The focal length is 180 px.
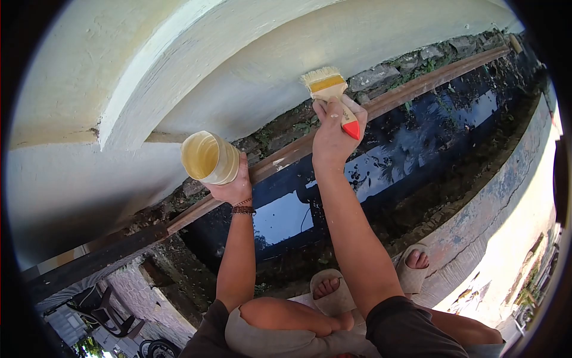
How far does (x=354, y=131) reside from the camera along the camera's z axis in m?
0.230

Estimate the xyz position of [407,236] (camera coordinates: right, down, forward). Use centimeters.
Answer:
(36.1, 16.7, 45.1)

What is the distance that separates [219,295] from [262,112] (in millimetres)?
417

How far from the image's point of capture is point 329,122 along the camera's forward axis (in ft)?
0.781

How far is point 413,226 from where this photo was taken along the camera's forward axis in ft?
1.558

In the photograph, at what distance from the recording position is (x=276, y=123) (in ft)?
1.773

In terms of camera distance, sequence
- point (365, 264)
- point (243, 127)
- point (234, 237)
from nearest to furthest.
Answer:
point (365, 264) → point (234, 237) → point (243, 127)

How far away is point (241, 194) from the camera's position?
374 millimetres

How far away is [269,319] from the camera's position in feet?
0.637

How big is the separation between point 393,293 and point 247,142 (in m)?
0.538

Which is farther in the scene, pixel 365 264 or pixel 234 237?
pixel 234 237

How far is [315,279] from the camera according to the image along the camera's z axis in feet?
1.533

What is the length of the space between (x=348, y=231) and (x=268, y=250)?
0.722 metres

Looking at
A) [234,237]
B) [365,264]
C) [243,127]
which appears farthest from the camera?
[243,127]

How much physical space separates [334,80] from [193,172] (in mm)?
305

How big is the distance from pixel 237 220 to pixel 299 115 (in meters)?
0.355

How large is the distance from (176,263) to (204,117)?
66.1cm

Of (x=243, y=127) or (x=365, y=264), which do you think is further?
(x=243, y=127)

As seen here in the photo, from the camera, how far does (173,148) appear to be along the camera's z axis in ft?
1.002

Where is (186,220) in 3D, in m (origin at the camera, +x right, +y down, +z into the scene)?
(-0.301, 0.116, 0.478)

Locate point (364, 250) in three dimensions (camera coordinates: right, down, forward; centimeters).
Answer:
(10.9, 9.8, 23.1)

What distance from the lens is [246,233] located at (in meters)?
0.372
